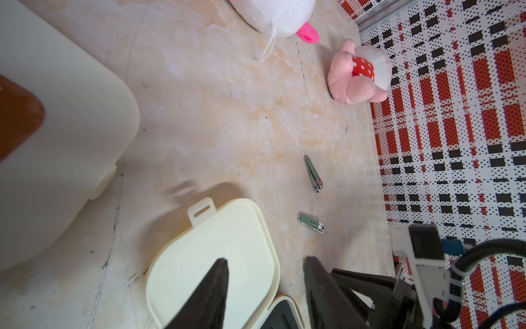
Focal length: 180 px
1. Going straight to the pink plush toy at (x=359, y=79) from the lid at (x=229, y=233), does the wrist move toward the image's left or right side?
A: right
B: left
A: right
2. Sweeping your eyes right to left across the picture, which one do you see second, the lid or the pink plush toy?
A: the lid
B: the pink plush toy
A: the lid
